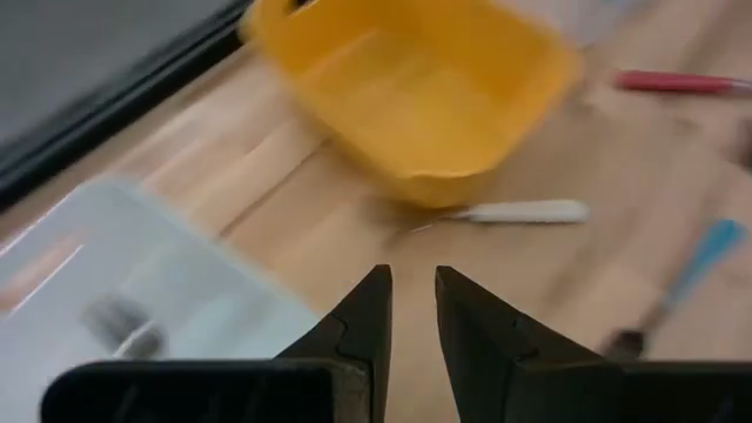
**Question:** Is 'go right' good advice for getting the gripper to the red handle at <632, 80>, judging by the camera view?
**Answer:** yes

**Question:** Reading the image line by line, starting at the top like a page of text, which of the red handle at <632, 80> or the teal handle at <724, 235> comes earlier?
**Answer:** the red handle

